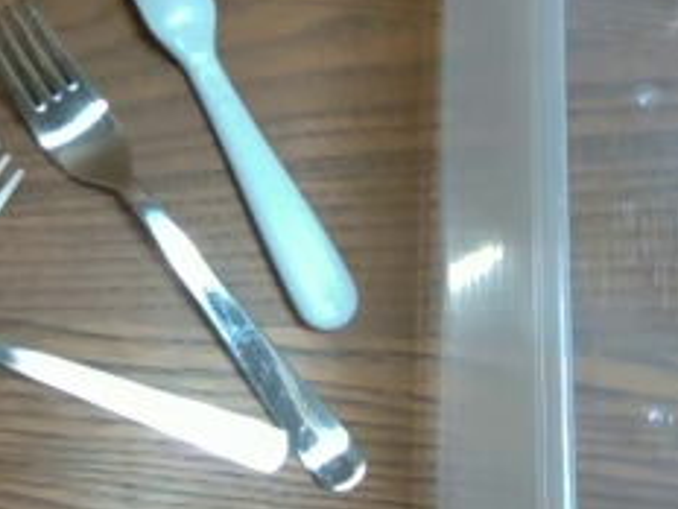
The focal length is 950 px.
Camera-to-spot at pixel x=474, y=408 range?
Answer: 29.4 centimetres
What distance is there between the spot at pixel x=474, y=408 and the spot at pixel x=407, y=387?
Answer: 3.6 centimetres
Based on this photo, what's the distance between the spot at pixel x=615, y=80 and the spot at pixel x=547, y=206?
Answer: 15.4 centimetres
Pick the nearer of the spot at pixel x=547, y=206 and the spot at pixel x=407, y=387.
Answer: the spot at pixel x=547, y=206
depth from camera for the spot at pixel x=381, y=171
Answer: 34.2 centimetres
Which lies at the greater depth: the spot at pixel x=241, y=352 or the spot at pixel x=615, y=80?
Answer: the spot at pixel x=615, y=80
Please estimate how far the spot at pixel x=241, y=352 lies from the spot at pixel x=381, y=171.
Answer: 8.4 centimetres
